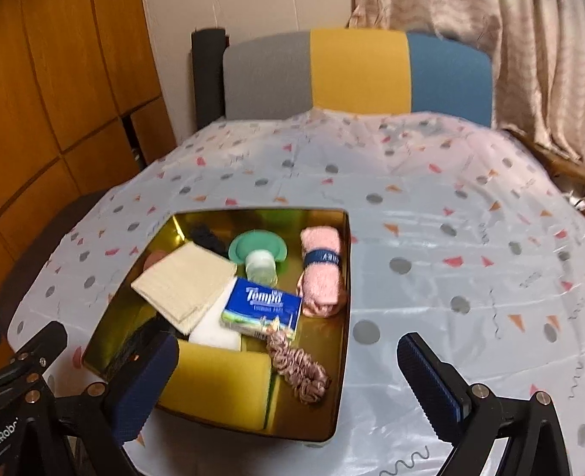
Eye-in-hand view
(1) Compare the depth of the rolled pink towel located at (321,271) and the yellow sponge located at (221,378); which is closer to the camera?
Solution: the yellow sponge
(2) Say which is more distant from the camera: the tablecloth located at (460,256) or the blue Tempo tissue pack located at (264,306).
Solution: the tablecloth
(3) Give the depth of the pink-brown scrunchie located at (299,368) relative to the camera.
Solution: 8.7 inches
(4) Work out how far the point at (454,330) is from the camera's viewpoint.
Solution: 9.8 inches
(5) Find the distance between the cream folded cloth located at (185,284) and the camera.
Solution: 10.6 inches
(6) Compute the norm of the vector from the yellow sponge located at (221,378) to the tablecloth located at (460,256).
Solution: 14.0 inches
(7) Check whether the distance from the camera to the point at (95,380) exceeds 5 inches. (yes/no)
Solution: yes
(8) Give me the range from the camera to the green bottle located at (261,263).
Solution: 11.9 inches
